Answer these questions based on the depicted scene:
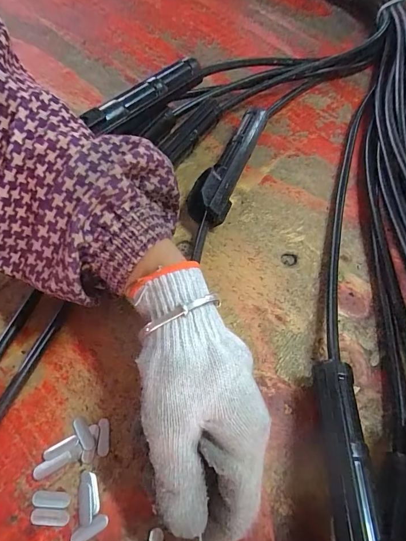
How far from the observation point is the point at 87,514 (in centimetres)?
21.6

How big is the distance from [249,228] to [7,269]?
0.21m

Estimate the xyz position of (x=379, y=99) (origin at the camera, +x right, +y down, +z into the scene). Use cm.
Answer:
(22.0, -21.3, 43.3)

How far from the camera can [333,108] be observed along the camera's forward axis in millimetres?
431

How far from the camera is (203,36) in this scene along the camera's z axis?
479 mm

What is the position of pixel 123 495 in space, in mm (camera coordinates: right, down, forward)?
(-50, 141, 223)

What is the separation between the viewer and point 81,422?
239 millimetres

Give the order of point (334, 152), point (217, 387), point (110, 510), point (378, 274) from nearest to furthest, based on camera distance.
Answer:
point (217, 387)
point (110, 510)
point (378, 274)
point (334, 152)

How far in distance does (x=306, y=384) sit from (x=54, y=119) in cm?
25.3

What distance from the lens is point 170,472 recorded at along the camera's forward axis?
0.18m

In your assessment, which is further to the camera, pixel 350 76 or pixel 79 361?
pixel 350 76

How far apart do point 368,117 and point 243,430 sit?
1.327ft

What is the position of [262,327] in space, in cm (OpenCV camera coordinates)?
(4.9, 4.6, 28.7)

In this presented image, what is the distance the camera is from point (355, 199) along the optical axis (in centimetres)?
36.2

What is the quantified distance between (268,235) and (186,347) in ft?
0.59

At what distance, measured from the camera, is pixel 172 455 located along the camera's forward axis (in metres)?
0.18

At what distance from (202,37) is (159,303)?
44.7cm

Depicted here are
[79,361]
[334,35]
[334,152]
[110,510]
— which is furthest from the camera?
[334,35]

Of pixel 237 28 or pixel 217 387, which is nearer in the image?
pixel 217 387

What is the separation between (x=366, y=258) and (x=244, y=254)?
0.12 meters

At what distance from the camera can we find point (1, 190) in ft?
0.68

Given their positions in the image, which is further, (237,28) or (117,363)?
(237,28)

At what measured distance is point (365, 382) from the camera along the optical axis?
272 millimetres
